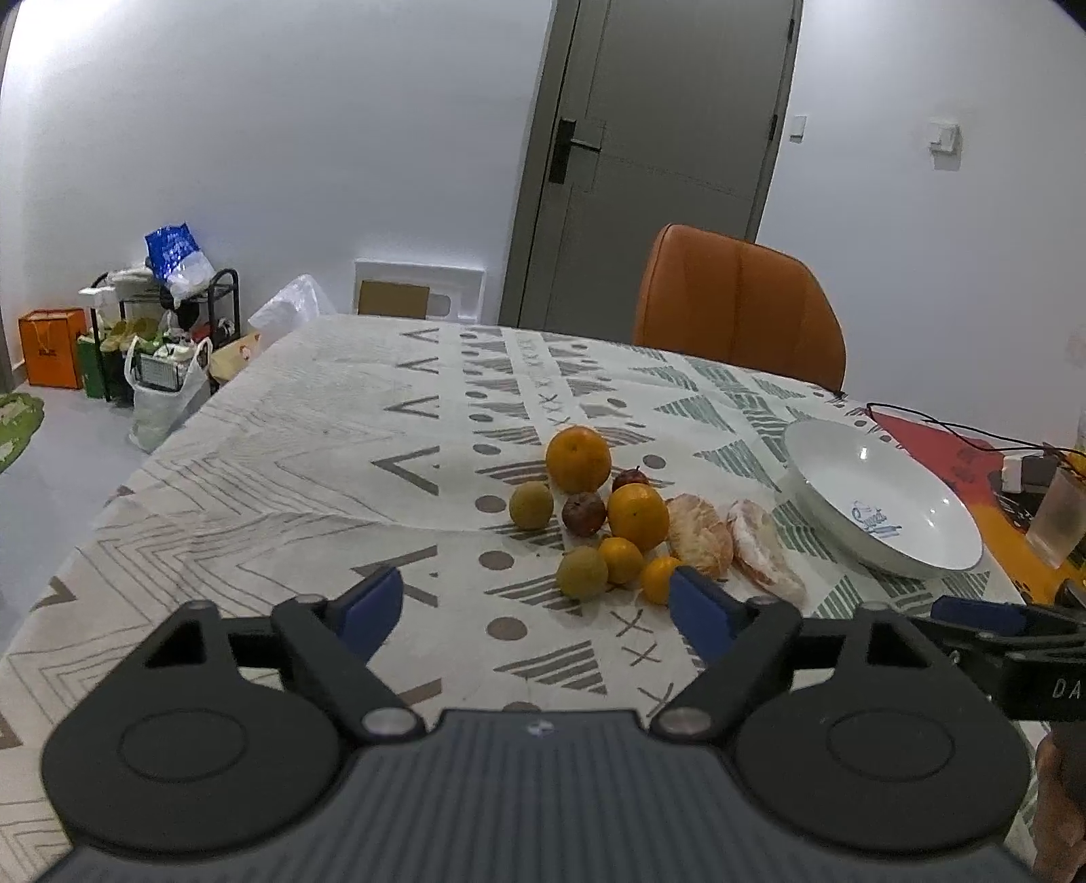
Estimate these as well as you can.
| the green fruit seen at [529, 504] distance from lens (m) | 0.283 |
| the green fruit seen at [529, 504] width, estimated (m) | 0.025 |
